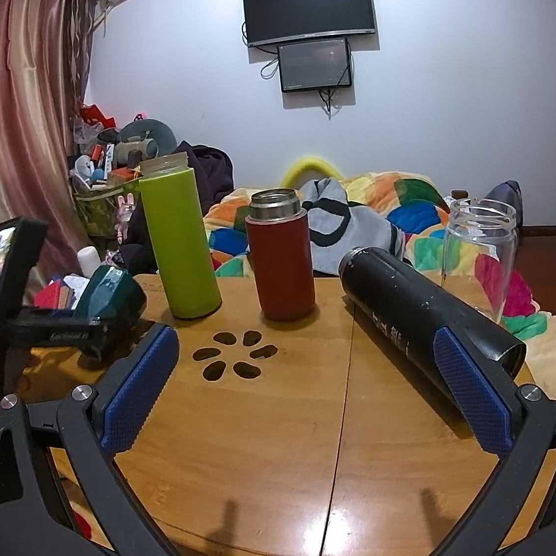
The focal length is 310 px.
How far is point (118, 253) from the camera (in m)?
0.99
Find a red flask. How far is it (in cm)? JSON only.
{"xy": [279, 236], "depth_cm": 28.0}
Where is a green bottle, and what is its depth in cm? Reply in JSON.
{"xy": [169, 194], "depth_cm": 28.3}
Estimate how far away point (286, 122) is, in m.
1.75
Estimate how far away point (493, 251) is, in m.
0.21
